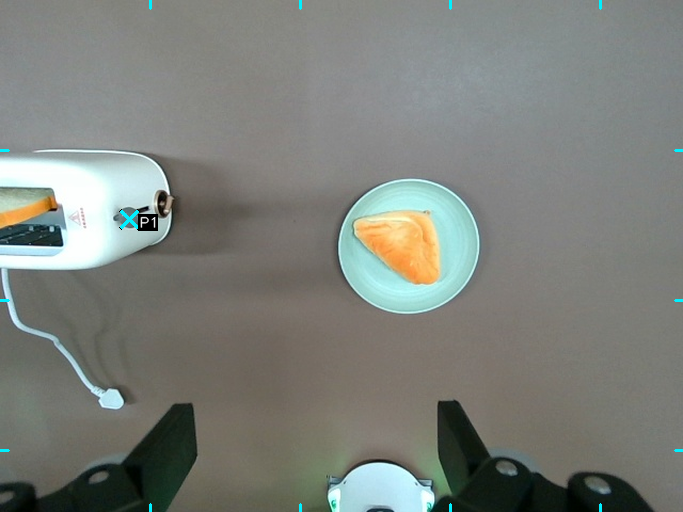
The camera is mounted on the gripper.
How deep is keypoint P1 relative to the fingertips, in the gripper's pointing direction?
32.3 centimeters from the fingertips.
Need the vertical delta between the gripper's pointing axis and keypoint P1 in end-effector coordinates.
Approximately 5.6 centimeters up.
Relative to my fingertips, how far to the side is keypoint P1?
My estimate is 24.1 centimeters to the left.
